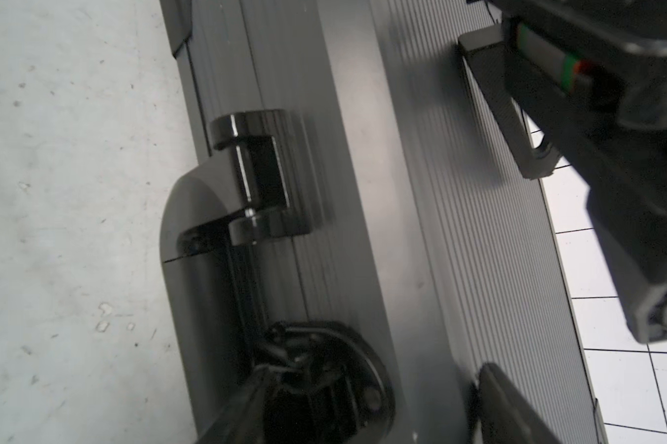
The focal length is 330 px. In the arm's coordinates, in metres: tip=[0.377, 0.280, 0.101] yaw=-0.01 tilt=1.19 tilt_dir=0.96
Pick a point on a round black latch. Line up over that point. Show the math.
Round black latch: pixel (329, 386)
Going straight down, the gripper lands at: (394, 387)
Offset right in the image ≈ -0.021 m
Offset up in the image ≈ 0.002 m
Image right, in the arm's axes = (cos(yaw), sin(yaw)) = (cos(-0.01), sin(-0.01)) = (1.000, -0.010)
Image up, in the arm's axes = (-sin(yaw), cos(yaw)) = (0.010, 1.000)
Move = offset right × image right + offset up × image up = -0.021 × (1.000, -0.010) + 0.002 × (0.010, 1.000) = (-0.021, 0.002) m
Target = tip + move = (0.377, 0.280) + (-0.021, 0.002) = (0.356, 0.282) m
Distance to move = √((-0.021)² + 0.002²) = 0.021 m
Lined up before moving (within 0.02 m)? 0.021 ≥ 0.02, so no
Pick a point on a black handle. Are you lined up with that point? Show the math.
Black handle: pixel (246, 170)
Going straight down, the gripper lands at: (394, 387)
Offset right in the image ≈ -0.045 m
Offset up in the image ≈ 0.052 m
Image right, in the arm's axes = (cos(yaw), sin(yaw)) = (cos(-0.01), sin(-0.01)) = (1.000, -0.010)
Image up, in the arm's axes = (-sin(yaw), cos(yaw)) = (0.010, 1.000)
Move = offset right × image right + offset up × image up = -0.045 × (1.000, -0.010) + 0.052 × (0.010, 1.000) = (-0.044, 0.052) m
Target = tip + move = (0.377, 0.280) + (-0.044, 0.052) = (0.333, 0.332) m
Distance to move = √((-0.044)² + 0.052²) = 0.068 m
Lined up (within 0.02 m)? 0.068 ≥ 0.02, so no
